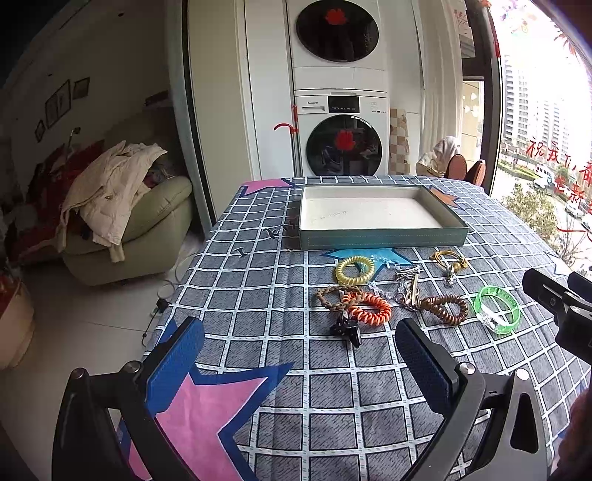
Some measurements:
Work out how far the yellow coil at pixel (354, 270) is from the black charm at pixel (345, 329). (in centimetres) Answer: 10.9 cm
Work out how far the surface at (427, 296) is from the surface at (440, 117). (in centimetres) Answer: 132.9 cm
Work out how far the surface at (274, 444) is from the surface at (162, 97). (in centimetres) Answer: 232.4 cm
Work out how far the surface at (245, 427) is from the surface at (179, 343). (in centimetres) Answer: 13.0 cm
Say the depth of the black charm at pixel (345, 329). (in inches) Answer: 8.3 in
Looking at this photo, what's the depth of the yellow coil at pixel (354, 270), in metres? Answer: 0.302 m
